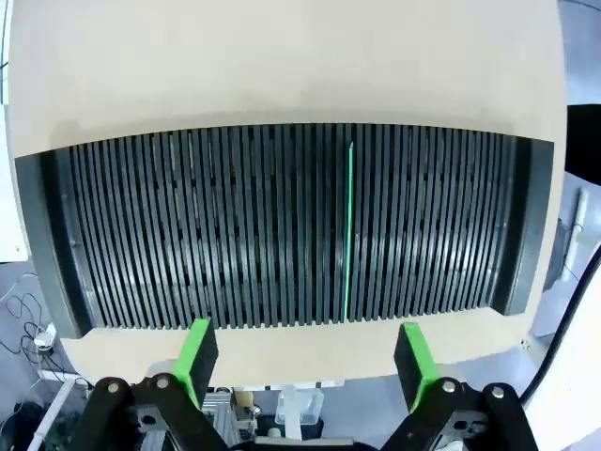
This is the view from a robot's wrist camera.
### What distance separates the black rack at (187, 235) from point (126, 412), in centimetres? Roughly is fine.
About 19 cm.

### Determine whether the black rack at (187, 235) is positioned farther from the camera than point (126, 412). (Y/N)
Y.

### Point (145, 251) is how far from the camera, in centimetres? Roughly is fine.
About 27 cm.

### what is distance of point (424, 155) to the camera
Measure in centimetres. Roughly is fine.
About 26 cm.

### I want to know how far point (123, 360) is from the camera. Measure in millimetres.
About 326 mm.

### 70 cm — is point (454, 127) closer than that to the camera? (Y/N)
Y.

